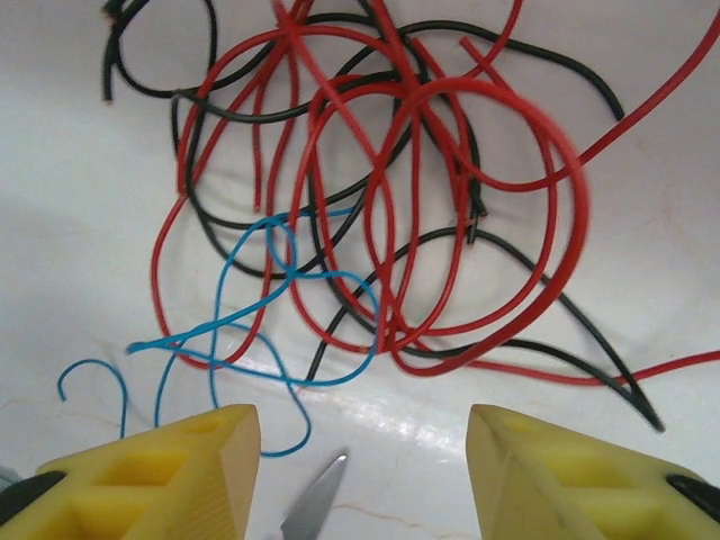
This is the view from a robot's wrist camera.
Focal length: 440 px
The surface at (597, 123) sits 7 inches from the camera.
Checking the surface at (324, 25) against the surface at (126, 183), the farther from the camera turns out to be the surface at (126, 183).
Between the surface at (97, 363) and the surface at (344, 79), the object deeper in the scene is the surface at (97, 363).
The depth of the surface at (480, 155) is 7 inches.
